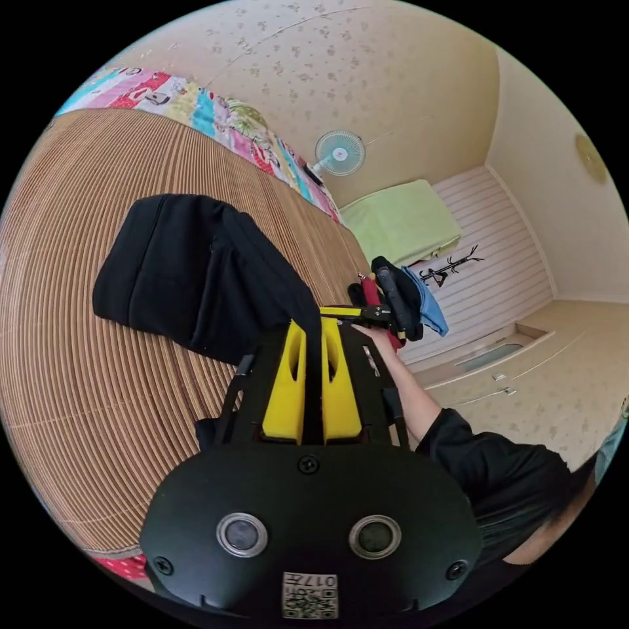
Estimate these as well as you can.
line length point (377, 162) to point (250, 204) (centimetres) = 180.9
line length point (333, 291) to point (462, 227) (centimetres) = 240.4
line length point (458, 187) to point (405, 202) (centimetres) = 103.0
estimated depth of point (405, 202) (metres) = 1.765
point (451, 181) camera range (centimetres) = 171.2
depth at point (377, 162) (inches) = 55.2
